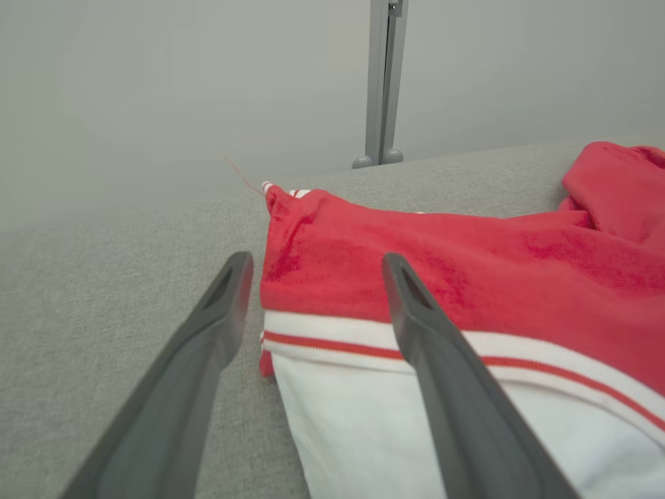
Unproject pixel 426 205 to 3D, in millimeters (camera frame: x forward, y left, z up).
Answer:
(276, -77, 36)

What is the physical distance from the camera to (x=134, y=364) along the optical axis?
6.70 inches

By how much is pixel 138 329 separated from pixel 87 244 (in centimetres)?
12.4

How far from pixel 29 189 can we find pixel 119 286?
498 millimetres

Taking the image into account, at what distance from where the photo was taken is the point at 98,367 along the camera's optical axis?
6.67 inches

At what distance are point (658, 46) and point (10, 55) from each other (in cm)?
111.9

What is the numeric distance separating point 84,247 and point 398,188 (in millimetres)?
265

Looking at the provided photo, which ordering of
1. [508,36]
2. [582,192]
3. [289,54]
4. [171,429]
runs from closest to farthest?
[171,429] → [582,192] → [289,54] → [508,36]

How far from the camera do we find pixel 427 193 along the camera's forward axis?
29.4 cm

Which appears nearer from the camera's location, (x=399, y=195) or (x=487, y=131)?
(x=399, y=195)

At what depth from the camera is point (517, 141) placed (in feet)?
2.33

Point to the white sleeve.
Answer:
(370, 430)

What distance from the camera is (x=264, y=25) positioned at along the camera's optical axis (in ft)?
1.56

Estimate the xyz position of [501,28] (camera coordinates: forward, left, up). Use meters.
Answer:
(0.561, -0.289, 0.377)

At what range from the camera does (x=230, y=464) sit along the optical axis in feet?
0.44

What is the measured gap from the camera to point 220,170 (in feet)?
1.95

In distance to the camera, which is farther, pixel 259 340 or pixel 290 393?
pixel 259 340

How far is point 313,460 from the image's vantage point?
0.13m
